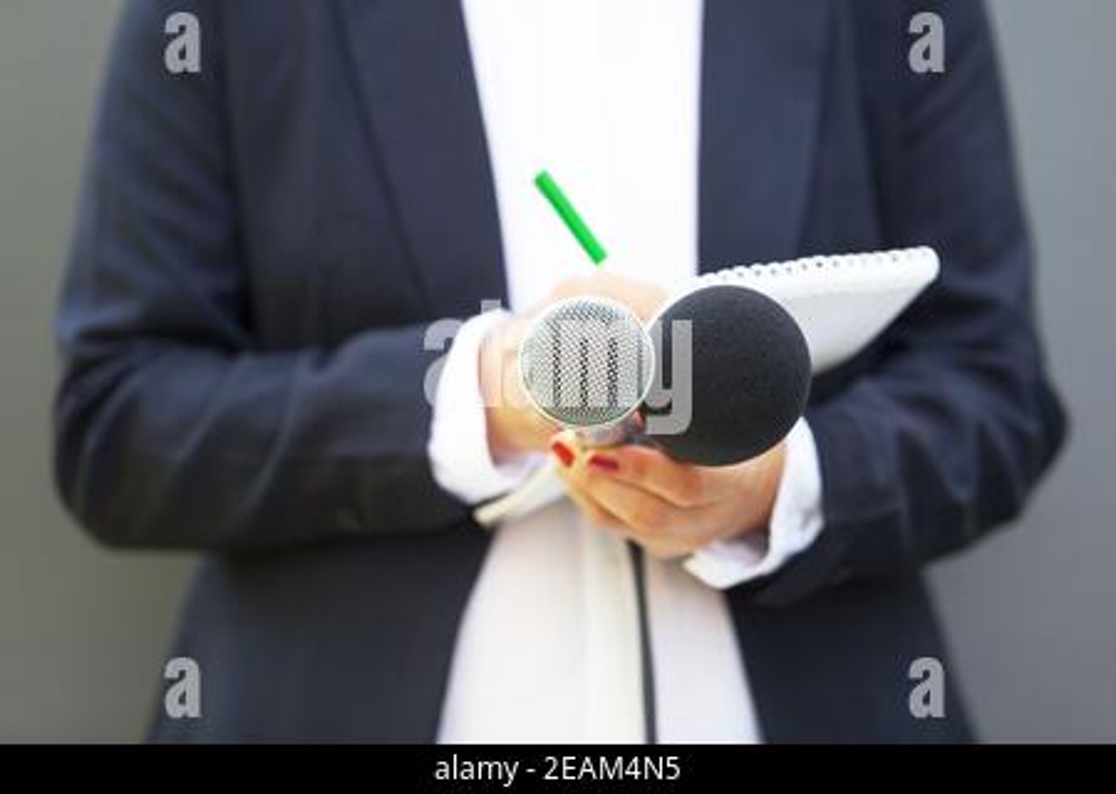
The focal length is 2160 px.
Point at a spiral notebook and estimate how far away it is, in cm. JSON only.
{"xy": [812, 303], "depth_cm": 97.6}
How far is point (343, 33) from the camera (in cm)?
110.0
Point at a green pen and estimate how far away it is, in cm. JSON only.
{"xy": [571, 217], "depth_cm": 93.7}
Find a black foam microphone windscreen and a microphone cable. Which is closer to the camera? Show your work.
Black foam microphone windscreen: at (727, 375), depth ≈ 84.5 cm
Microphone cable: at (646, 646), depth ≈ 107.8 cm
Comparison: 84.5 < 107.8
Closer: black foam microphone windscreen
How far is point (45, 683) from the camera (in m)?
1.292
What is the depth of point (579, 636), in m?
1.082
